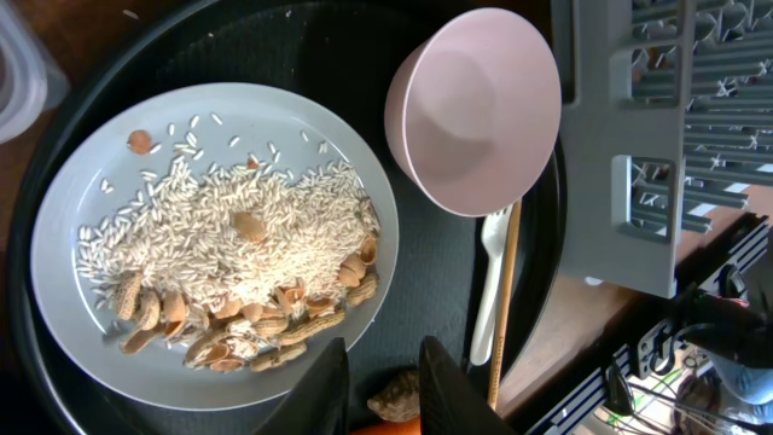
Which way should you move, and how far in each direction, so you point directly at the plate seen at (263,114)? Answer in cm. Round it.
7 left; 3 up
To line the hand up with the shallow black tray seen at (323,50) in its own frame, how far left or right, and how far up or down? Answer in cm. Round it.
4 left; 6 up
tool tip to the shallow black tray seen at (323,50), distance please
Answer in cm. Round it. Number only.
19
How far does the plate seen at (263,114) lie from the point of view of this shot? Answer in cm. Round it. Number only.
21
